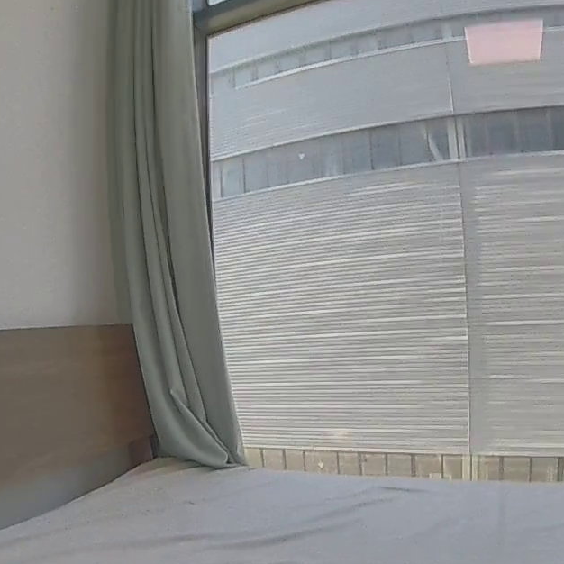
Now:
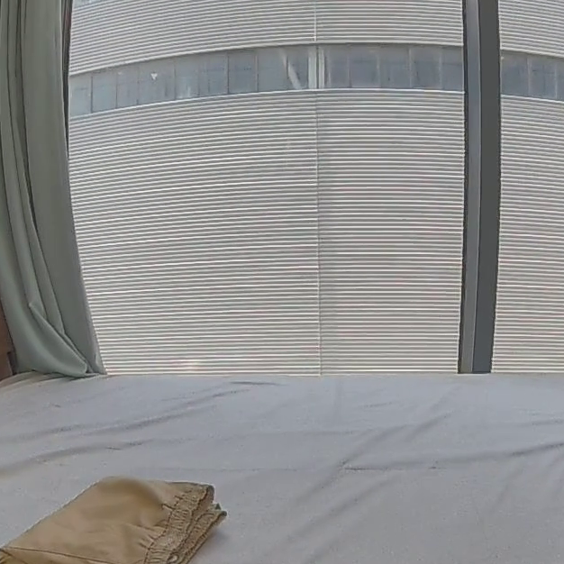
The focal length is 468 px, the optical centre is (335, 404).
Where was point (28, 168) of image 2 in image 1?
[170, 254]
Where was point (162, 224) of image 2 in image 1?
[308, 311]
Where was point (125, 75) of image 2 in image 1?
[273, 157]
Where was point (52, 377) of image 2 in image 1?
[191, 467]
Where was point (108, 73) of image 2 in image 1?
[256, 156]
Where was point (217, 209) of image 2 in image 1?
[366, 294]
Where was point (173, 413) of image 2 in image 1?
[313, 525]
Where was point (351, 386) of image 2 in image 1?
[516, 498]
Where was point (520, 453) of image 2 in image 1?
out of view
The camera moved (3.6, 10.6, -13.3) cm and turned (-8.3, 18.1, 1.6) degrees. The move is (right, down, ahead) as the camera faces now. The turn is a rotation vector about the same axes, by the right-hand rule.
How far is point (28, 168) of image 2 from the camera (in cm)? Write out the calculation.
In image 1: (170, 254)
Lens distortion: too large to triangulate
Estimated depth: about 122.9 cm
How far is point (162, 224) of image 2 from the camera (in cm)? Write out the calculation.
In image 1: (308, 311)
Lens distortion: too large to triangulate
Estimated depth: about 144.2 cm
